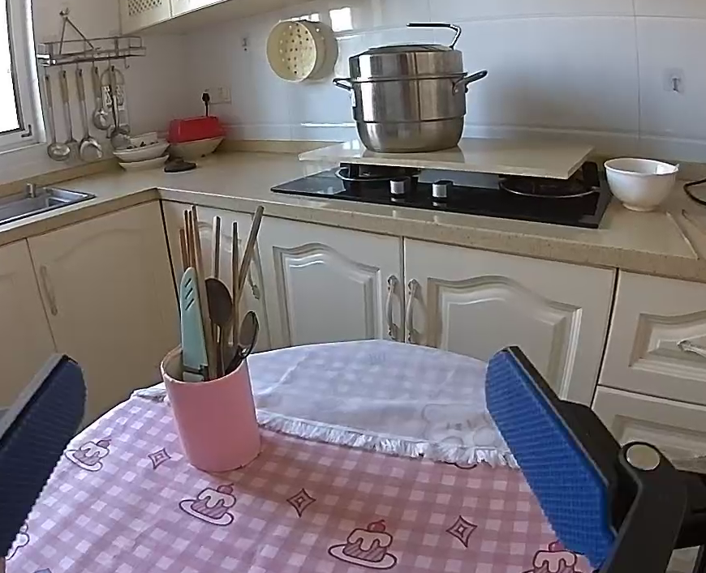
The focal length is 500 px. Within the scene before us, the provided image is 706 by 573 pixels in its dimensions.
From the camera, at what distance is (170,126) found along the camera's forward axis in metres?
1.85

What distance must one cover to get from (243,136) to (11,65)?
3.236 ft

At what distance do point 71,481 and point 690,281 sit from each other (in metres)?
0.85

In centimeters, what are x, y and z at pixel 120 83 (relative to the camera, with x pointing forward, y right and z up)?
(170.9, -91.2, 79.0)

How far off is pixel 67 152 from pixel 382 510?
1737mm

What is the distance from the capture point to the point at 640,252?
0.68 m

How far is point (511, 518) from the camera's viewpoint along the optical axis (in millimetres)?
386

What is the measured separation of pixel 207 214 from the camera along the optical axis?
1274mm

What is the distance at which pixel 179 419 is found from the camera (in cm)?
44.4

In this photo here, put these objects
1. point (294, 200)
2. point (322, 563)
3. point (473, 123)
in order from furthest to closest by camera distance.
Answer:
1. point (473, 123)
2. point (294, 200)
3. point (322, 563)

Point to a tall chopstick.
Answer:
(195, 241)

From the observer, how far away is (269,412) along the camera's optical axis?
544 millimetres

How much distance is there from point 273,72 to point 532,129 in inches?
38.27

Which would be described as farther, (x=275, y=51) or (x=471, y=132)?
(x=275, y=51)

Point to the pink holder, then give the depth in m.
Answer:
[214, 420], 0.436 m

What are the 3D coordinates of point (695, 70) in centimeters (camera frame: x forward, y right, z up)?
(93.0, 86.4, 47.6)

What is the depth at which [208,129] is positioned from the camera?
1843 mm

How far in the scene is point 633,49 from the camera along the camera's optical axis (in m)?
1.00

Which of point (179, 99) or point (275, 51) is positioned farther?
point (179, 99)
